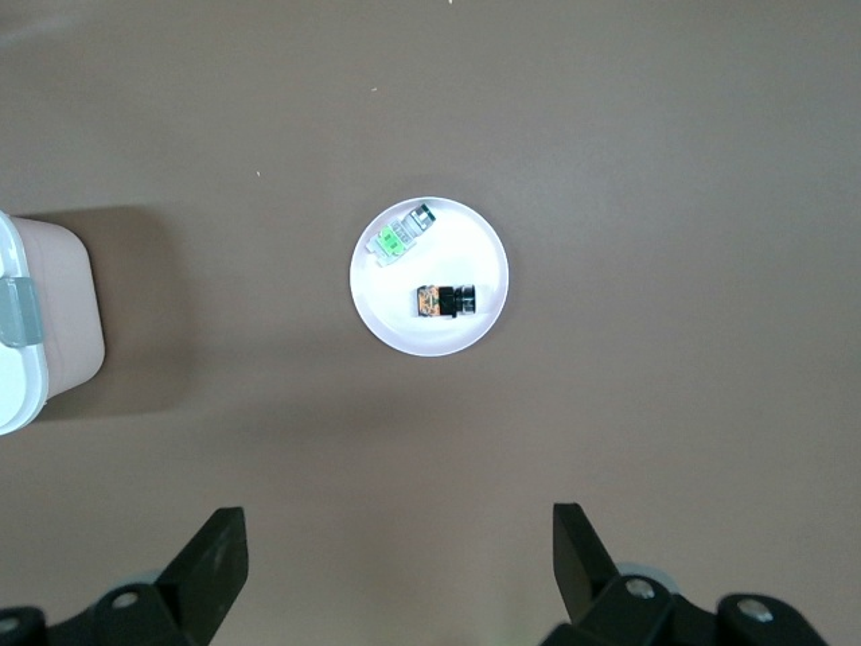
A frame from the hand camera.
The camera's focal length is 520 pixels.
The true width of the pink plate is 18.6 centimetres.
From the white lidded box seen at (46, 322) to the orange switch seen at (444, 298) it is 41.8 centimetres.
